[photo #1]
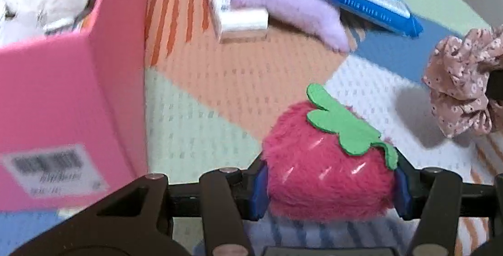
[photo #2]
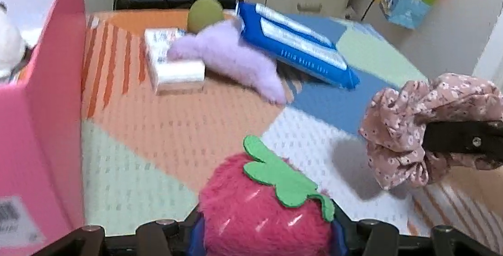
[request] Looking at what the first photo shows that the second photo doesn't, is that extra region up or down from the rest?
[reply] down
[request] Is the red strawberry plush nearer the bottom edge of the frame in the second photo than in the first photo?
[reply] yes
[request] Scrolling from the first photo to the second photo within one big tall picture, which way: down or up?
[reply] up
